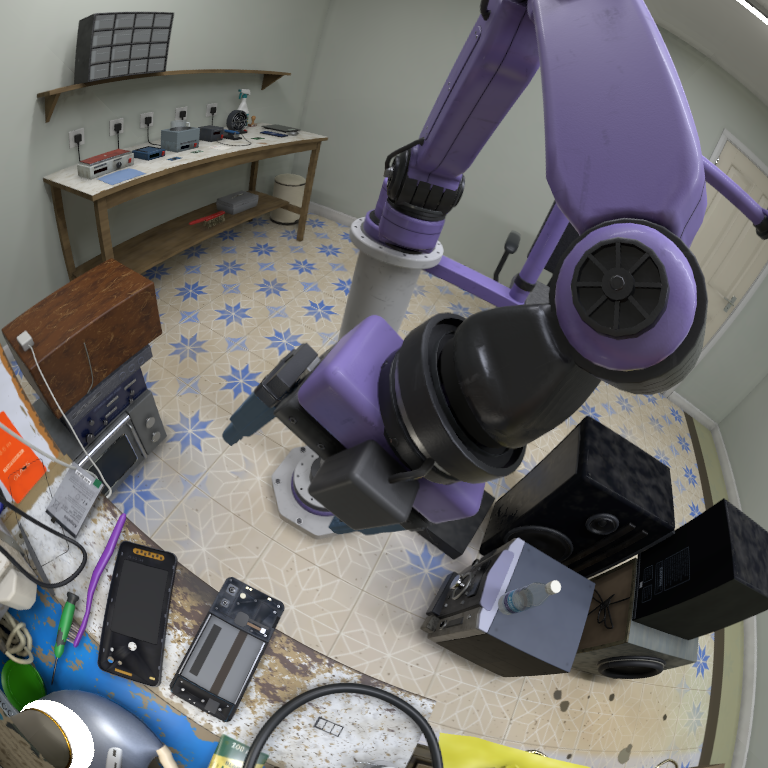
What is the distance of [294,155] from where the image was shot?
8.573 ft

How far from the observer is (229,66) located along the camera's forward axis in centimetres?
145.7

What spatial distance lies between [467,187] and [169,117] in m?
1.998

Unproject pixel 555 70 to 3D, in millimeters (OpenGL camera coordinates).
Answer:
(70, 128, -98)

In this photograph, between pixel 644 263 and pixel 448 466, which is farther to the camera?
pixel 448 466

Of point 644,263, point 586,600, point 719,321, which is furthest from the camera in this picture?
point 719,321

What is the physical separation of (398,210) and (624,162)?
1.157 feet

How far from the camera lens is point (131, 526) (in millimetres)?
351

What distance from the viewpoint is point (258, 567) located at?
1.030 meters

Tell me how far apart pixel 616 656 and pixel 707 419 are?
9.110 feet

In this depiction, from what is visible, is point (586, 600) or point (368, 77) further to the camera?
point (368, 77)

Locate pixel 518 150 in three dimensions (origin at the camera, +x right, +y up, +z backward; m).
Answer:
(0.902, 1.566, -1.980)

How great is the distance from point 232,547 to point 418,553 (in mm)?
648

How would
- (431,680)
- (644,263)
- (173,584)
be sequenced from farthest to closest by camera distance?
(431,680), (173,584), (644,263)

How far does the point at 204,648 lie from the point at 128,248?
6.581ft

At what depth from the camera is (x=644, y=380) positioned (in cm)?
7.9

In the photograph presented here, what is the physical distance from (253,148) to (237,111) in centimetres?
41.0

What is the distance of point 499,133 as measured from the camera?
1957 mm

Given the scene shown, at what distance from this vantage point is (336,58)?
195.2 cm

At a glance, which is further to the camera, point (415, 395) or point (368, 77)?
point (368, 77)

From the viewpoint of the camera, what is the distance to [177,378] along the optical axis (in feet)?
4.682

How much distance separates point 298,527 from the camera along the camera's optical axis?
1.142 metres

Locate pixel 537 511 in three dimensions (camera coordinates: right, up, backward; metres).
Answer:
(0.460, -0.382, -0.979)
